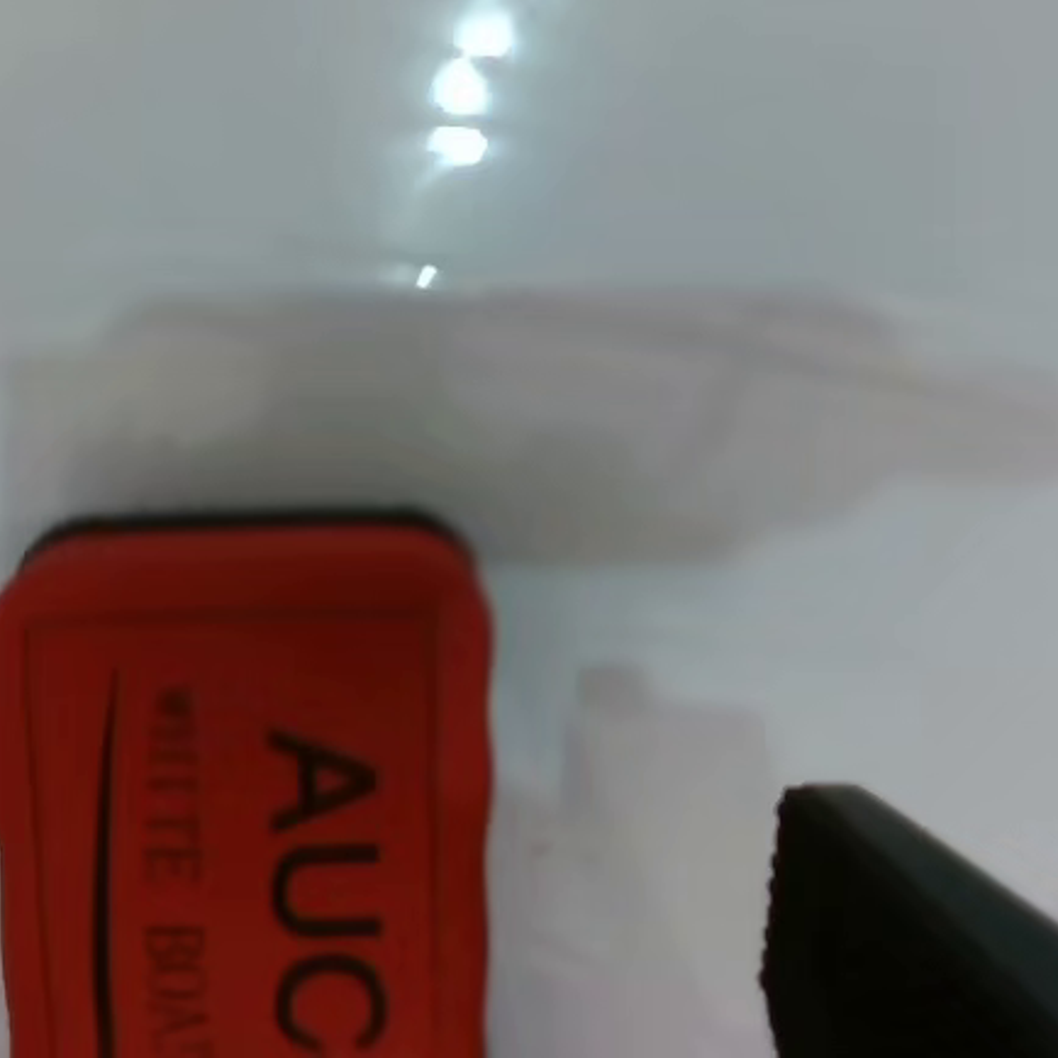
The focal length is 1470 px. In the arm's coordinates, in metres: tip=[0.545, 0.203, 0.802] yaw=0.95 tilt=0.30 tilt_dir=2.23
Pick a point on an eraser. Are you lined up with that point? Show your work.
Eraser: at (252, 793)
Where the gripper would land: (317, 734)
Gap right in the image ≈ -0.007 m
Gap up in the image ≈ -0.006 m
Image right, in the arm's axes = (cos(yaw), sin(yaw)) = (cos(0.95), sin(0.95)) = (0.582, 0.813)
Image up, in the arm's axes = (-sin(yaw), cos(yaw)) = (-0.813, 0.582)
Move = gap right · image right + gap up · image up = -0.007 · (0.582, 0.813) + (-0.006) · (-0.813, 0.582) = (0.001, -0.009) m
Goal = tip + move = (0.545, 0.203) + (0.001, -0.009) = (0.546, 0.194) m
Distance to move = √(0.001² + (-0.009)²) = 0.009 m
Lined up (within 0.02 m)? 0.009 < 0.02, so yes
